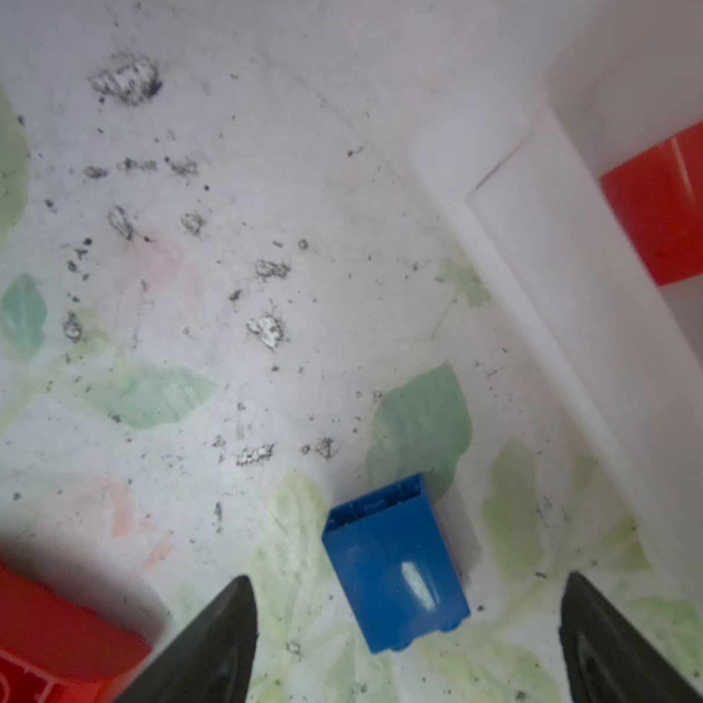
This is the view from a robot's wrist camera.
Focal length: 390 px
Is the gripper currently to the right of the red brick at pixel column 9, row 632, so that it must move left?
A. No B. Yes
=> B
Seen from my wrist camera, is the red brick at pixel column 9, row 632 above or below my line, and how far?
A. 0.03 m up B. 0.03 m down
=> B
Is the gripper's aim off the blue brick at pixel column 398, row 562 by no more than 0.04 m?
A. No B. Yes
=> B
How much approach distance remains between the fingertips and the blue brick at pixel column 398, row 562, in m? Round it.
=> 0.02 m
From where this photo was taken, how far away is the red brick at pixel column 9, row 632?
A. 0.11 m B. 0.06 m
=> A
